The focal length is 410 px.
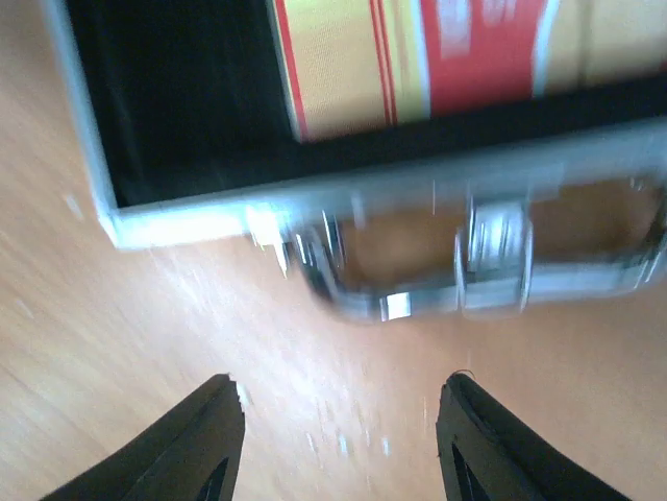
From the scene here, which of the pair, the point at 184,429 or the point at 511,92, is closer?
the point at 184,429

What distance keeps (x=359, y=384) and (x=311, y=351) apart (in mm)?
21

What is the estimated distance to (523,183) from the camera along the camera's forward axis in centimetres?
9.8

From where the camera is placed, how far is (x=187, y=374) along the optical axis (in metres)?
0.154

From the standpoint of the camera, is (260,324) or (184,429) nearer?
(184,429)

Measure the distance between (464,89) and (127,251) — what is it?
0.406ft

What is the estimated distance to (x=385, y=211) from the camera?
0.425 feet

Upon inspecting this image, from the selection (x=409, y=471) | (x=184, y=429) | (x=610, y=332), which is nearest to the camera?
(x=184, y=429)

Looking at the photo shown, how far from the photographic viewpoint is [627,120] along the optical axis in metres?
0.091

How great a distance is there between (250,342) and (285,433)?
38 mm

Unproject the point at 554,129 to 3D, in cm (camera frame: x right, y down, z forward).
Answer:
(5.1, -2.8, 9.4)

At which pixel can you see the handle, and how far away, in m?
(418, 287), 0.128 m

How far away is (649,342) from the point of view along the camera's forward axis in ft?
0.412

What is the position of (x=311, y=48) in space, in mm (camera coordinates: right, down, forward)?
(-6, -49, 99)

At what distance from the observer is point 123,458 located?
5.6 centimetres

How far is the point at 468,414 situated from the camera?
0.233ft

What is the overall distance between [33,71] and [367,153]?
124 mm

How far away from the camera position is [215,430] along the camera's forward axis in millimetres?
75
